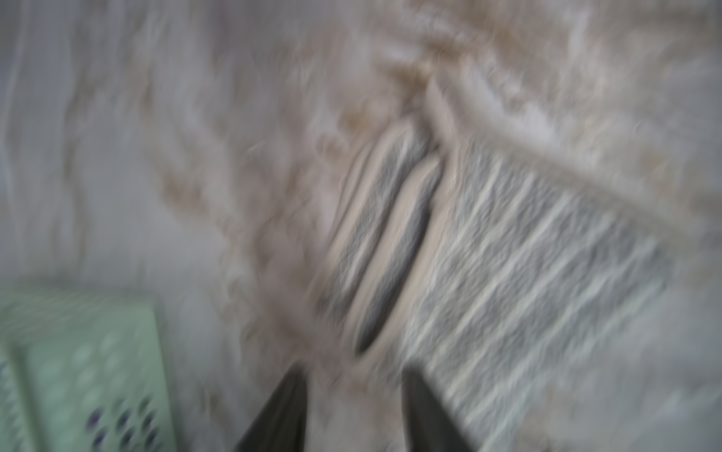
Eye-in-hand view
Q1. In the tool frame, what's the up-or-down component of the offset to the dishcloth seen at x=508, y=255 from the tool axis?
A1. 2.7 cm up

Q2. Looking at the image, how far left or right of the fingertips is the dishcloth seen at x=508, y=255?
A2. 6.9 cm to the right

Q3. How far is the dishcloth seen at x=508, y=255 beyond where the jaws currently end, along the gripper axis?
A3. 3.7 cm

